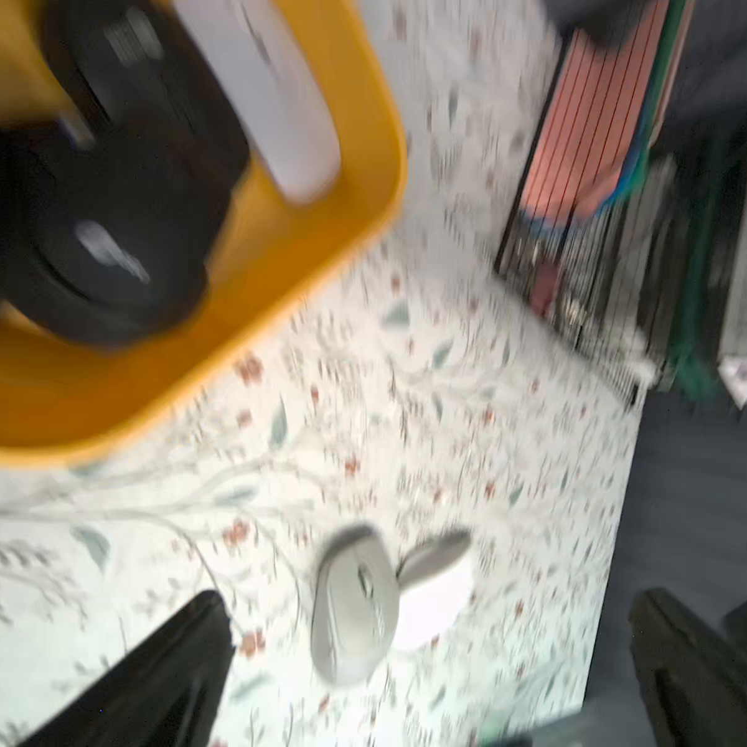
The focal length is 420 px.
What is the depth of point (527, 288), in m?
0.44
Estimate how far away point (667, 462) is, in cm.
73.2
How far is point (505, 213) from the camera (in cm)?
42.2
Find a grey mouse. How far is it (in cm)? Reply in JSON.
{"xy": [354, 618], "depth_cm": 29.1}
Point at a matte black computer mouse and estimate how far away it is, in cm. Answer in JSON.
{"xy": [122, 55], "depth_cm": 18.0}
